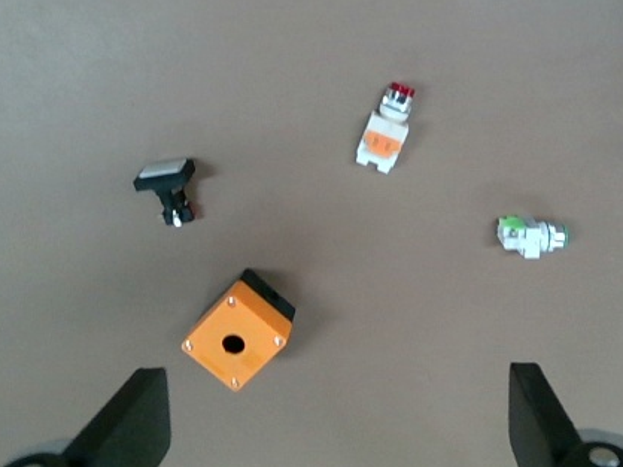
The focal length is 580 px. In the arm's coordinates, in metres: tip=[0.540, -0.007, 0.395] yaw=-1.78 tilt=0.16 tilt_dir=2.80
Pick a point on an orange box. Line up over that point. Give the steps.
Orange box: at (237, 331)
Where the gripper would land: (376, 124)
Offset right in the image ≈ -0.133 m
Offset up in the image ≈ -0.190 m
Image right, in the arm's axes = (cos(yaw), sin(yaw)) = (cos(-1.78), sin(-1.78)) = (-0.208, -0.978)
Image up, in the arm's axes = (-sin(yaw), cos(yaw)) = (0.978, -0.208)
Move = offset right * image right + offset up * image up = -0.133 * (-0.208, -0.978) + (-0.190) * (0.978, -0.208) = (-0.158, 0.170) m
Target = tip + move = (0.540, -0.007) + (-0.158, 0.170) = (0.382, 0.163) m
Length of the move = sqrt((-0.158)^2 + 0.170^2) = 0.232 m
Lined up to begin with (within 0.02 m)? 0.232 >= 0.02, so no
